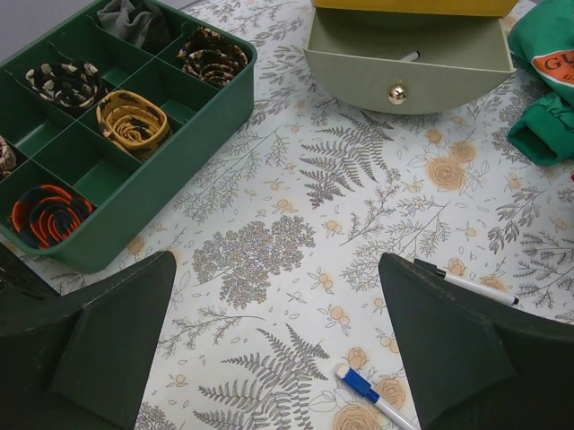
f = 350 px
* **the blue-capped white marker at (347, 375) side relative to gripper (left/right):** Right.
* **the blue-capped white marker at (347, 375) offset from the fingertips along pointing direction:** 8 millimetres.
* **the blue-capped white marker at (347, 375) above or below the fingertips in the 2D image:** Below.
